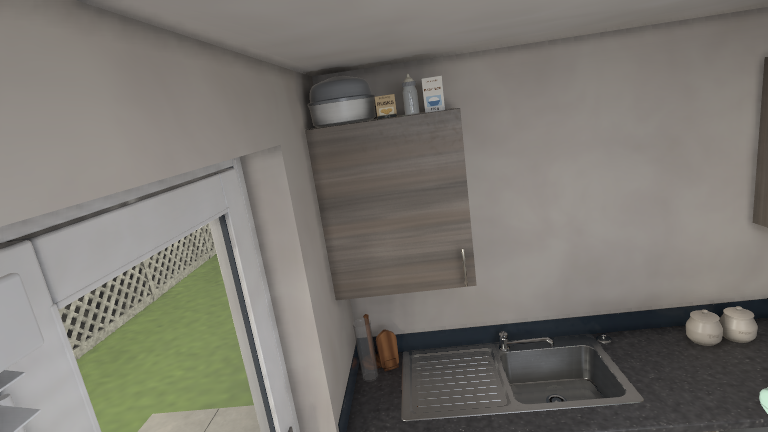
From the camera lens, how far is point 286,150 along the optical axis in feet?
4.49

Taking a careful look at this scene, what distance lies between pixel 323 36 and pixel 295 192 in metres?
0.55

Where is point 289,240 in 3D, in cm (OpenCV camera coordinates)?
(-31.1, 8.1, 138.9)

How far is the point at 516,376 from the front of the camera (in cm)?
207.6

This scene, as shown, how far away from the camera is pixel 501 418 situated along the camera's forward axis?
1645 mm

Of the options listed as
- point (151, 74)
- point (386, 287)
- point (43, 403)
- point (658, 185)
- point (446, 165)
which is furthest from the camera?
point (658, 185)

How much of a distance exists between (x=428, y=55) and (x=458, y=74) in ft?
0.65

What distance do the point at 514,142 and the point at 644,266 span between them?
2.873 feet

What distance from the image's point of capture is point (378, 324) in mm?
2168

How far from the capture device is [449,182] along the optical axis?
5.396ft

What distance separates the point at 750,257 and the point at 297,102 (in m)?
2.17

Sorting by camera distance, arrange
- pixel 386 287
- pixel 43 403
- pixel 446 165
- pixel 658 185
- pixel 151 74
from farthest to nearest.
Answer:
pixel 658 185
pixel 386 287
pixel 446 165
pixel 151 74
pixel 43 403

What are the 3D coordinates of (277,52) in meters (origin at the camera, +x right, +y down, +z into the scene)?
(-0.288, -0.442, 1.142)

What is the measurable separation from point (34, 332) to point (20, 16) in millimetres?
339

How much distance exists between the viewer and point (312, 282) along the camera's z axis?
58.48 inches

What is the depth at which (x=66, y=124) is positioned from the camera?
0.50 m

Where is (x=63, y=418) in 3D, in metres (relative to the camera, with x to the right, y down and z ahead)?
(-0.453, 0.286, 0.597)

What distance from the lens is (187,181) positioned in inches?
41.51

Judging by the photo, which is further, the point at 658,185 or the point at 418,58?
the point at 658,185

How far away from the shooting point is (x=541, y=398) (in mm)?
1962

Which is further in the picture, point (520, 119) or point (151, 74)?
point (520, 119)

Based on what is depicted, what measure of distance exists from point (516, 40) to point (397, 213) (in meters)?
0.81
